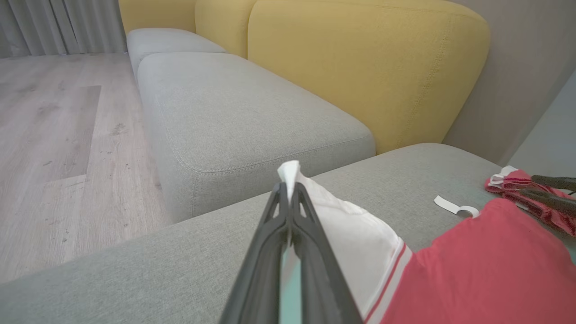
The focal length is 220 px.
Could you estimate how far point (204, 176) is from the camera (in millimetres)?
409

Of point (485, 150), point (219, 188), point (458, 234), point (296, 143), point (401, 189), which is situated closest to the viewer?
point (458, 234)

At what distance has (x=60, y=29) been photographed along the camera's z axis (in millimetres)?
2161

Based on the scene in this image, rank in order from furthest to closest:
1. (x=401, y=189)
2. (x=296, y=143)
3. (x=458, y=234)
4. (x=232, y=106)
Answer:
(x=232, y=106) → (x=296, y=143) → (x=401, y=189) → (x=458, y=234)

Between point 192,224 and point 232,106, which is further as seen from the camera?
point 232,106

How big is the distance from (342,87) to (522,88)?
0.53 meters

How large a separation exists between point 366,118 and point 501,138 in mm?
441

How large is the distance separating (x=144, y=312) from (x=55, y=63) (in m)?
3.02

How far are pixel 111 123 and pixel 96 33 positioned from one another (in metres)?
2.13

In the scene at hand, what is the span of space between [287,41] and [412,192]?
0.91 metres

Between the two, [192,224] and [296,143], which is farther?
[296,143]

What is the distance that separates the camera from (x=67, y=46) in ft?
7.43

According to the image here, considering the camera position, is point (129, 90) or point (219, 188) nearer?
point (219, 188)

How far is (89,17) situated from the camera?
2.25 metres

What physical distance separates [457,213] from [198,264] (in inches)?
13.89

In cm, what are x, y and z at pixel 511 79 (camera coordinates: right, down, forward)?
(67.5, -27.8, 62.5)

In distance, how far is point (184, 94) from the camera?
636 millimetres

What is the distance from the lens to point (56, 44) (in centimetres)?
219.8

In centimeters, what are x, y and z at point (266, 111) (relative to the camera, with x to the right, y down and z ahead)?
(-5.6, -16.0, 58.2)

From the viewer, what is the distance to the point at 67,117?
45.69 inches

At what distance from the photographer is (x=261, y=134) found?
1.636 feet

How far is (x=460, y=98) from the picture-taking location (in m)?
0.66

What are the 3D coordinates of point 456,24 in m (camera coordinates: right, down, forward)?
(0.411, -0.359, 0.510)
